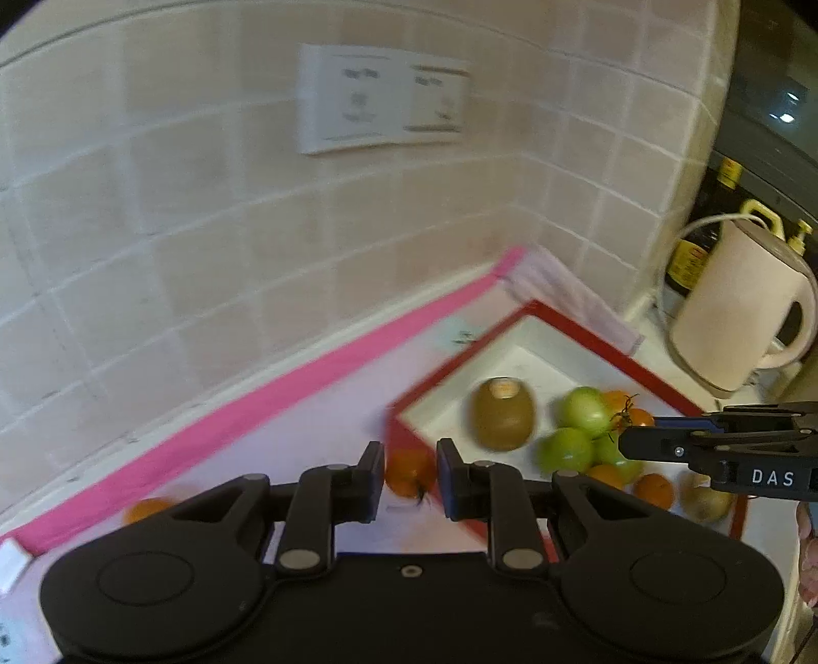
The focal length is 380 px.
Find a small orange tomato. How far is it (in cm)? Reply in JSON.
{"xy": [408, 473], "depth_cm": 13.5}
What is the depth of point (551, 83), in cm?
35.8
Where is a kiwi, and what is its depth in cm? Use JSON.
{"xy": [503, 418], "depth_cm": 30.5}
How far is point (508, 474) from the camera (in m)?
0.10
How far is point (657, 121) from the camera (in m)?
0.29
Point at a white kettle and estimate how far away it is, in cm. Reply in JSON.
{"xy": [741, 311], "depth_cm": 37.2}
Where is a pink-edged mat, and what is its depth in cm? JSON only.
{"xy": [286, 388], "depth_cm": 33.4}
